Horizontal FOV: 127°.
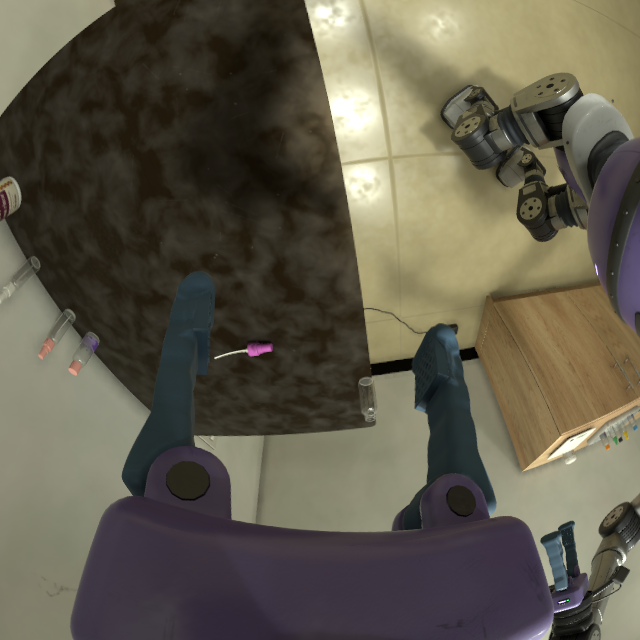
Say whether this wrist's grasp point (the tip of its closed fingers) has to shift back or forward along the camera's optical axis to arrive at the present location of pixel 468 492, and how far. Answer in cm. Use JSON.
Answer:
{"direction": "back", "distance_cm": 7.8}

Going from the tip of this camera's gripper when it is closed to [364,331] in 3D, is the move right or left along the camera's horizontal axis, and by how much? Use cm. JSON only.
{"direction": "right", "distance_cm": 7.0}

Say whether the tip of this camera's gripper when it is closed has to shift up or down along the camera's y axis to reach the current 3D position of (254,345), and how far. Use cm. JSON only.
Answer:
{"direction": "down", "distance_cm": 4.1}

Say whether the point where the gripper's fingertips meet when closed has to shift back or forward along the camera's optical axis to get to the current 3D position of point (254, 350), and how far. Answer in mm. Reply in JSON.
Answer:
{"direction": "forward", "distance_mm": 325}

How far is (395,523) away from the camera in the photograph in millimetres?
68

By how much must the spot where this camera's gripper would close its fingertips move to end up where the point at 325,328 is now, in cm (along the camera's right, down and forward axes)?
(0.8, 1.2, 31.8)

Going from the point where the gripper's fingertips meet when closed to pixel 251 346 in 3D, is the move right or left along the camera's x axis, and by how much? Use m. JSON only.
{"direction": "left", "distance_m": 0.113}

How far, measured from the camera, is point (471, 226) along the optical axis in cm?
108.5

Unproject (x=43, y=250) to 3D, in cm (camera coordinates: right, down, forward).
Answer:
(-48.9, -12.3, 33.2)

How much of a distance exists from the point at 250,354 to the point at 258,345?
2.0 centimetres

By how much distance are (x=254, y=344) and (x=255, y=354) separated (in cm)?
1.7

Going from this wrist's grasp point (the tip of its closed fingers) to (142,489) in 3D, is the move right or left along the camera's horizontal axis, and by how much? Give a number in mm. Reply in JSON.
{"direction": "left", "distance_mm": 40}

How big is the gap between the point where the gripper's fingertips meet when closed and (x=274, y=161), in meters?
0.236

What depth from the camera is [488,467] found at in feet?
3.525

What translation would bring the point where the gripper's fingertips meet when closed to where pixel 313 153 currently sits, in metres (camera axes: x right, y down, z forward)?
(-0.008, -0.182, 0.142)

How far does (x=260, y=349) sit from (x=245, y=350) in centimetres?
3.0

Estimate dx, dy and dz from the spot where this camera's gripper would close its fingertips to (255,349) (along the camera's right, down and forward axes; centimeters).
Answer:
(-10.6, 4.7, 32.4)

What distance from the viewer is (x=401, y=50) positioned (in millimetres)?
637

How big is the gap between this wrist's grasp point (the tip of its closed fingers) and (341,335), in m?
0.331

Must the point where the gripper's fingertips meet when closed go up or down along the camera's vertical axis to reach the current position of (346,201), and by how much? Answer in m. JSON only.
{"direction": "up", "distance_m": 0.139}
